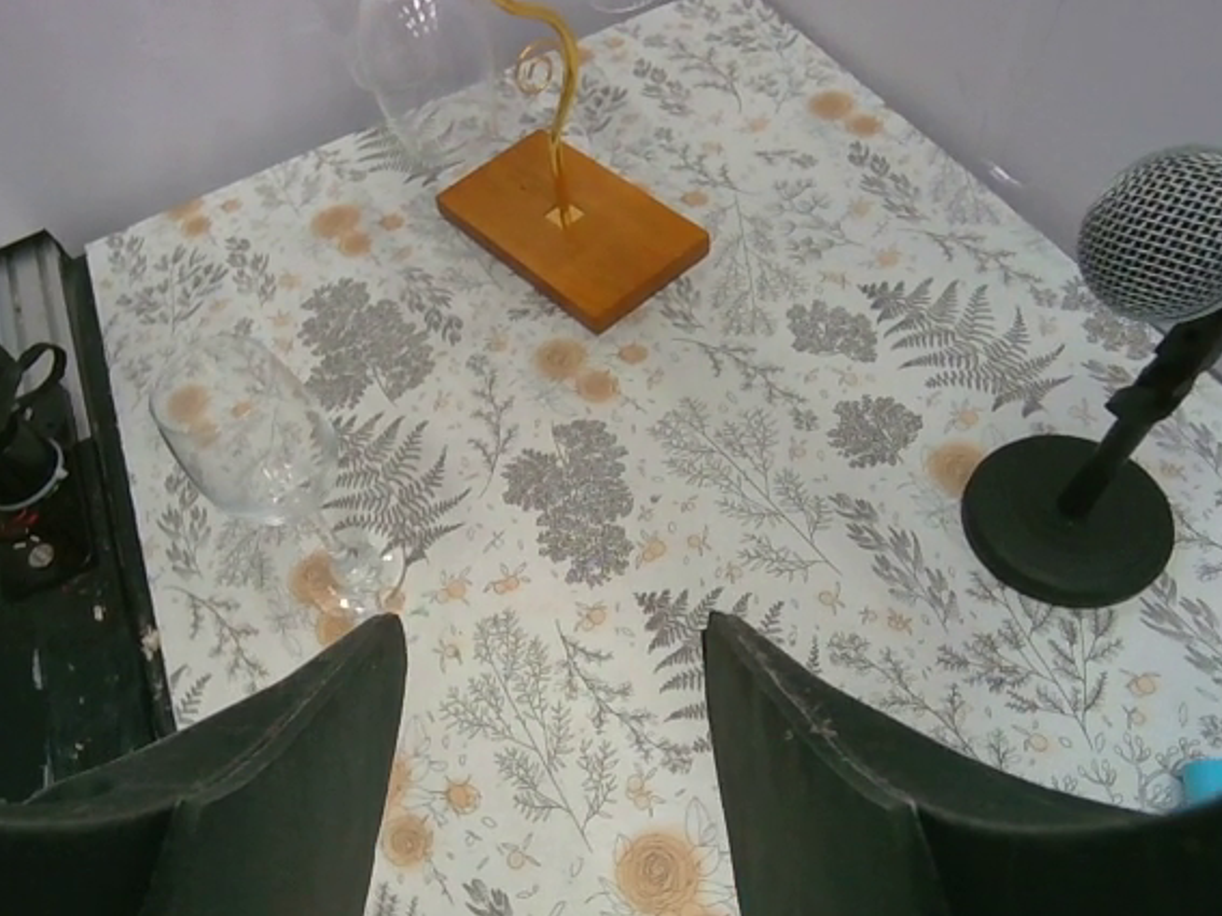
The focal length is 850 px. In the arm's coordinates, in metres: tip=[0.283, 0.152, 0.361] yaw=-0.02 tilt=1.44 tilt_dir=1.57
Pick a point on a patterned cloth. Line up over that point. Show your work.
Patterned cloth: at (759, 451)
Where the gripper would land: (650, 913)
Error right in the picture: about 0.088 m
Error up in the picture: about 0.285 m
Picture right, in the arm's axes = (cos(yaw), sin(yaw)) = (cos(-0.02), sin(-0.02)) = (1.000, -0.020)
Picture up, in the arm's axes = (-sin(yaw), cos(yaw)) = (0.020, 1.000)
Move = error right * picture right + error up * picture up = 0.088 * (1.000, -0.020) + 0.285 * (0.020, 1.000) = (0.094, 0.283) m
Target = tip + move = (0.283, 0.152) + (0.094, 0.283) = (0.377, 0.435) m
Distance to move = sqrt(0.094^2 + 0.283^2) = 0.298 m
Lined up to begin with (within 0.02 m)? 0.298 >= 0.02, so no
